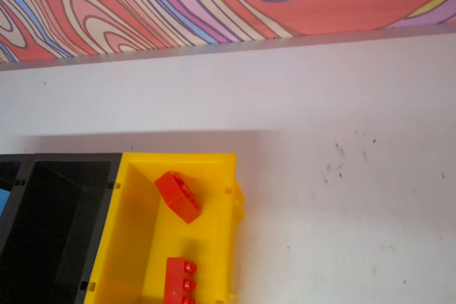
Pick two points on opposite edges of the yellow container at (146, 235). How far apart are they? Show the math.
Real size ≈ 12.0 cm
Edge pixels: (99, 247), (231, 267)
Size in the image = √((231 - 99)² + (267 - 247)²) = 134 px
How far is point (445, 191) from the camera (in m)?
0.261
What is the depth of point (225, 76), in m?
0.379
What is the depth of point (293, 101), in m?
0.339
